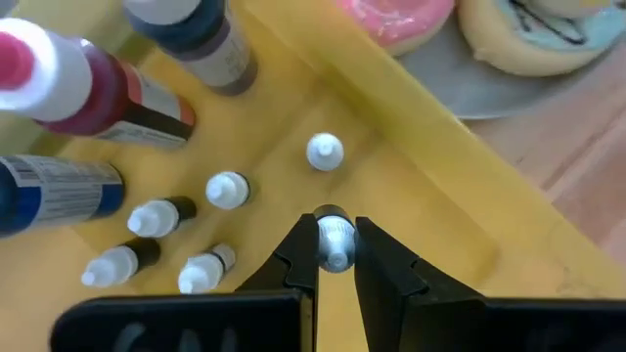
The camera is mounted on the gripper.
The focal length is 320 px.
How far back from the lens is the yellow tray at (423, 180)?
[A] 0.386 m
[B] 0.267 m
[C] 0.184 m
C
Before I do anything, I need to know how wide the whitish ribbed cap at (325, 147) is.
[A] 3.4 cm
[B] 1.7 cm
B
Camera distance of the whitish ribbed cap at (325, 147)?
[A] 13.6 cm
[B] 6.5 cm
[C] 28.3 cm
A
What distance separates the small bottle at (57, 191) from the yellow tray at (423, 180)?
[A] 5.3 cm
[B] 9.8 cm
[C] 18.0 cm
C
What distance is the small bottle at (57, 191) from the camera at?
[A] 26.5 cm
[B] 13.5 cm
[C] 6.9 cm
B
